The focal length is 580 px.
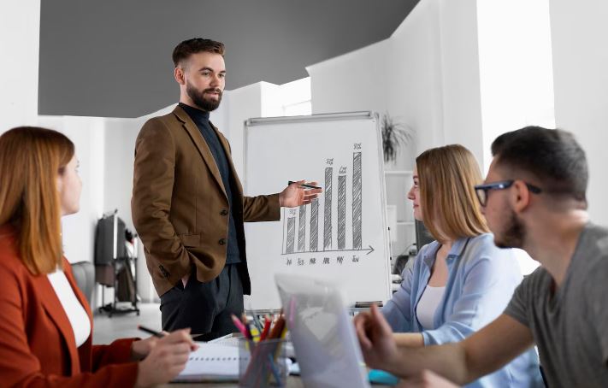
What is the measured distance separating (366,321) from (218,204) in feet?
4.10

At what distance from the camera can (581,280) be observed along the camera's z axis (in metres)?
1.03

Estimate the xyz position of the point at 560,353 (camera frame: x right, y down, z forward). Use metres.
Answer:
(0.50, 0.31, 1.14)

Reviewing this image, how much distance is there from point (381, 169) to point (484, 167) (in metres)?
2.16

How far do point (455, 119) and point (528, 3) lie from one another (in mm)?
1148

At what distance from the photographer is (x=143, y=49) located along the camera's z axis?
19.9 feet

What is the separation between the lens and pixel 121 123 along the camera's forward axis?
1003cm

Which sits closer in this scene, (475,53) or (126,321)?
(475,53)

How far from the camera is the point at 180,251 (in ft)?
7.04

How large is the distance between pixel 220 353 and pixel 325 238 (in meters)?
1.48

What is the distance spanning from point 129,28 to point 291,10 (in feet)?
5.13

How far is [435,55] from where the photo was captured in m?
5.71

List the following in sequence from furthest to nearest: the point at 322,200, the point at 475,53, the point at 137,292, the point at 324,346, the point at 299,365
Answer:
the point at 137,292, the point at 475,53, the point at 322,200, the point at 299,365, the point at 324,346

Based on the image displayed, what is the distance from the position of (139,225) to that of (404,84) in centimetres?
486

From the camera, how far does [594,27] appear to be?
3.27 meters

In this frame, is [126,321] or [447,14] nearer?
[447,14]

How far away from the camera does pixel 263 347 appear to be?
3.00 feet

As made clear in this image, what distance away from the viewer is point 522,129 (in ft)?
4.00

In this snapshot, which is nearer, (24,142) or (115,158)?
(24,142)

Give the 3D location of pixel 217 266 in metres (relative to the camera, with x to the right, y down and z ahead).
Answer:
(-0.33, 0.28, 2.22)

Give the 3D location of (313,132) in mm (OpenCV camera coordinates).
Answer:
(49, -316, 2994)

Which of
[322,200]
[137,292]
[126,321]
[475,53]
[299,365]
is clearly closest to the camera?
[299,365]

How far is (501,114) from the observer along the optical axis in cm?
473
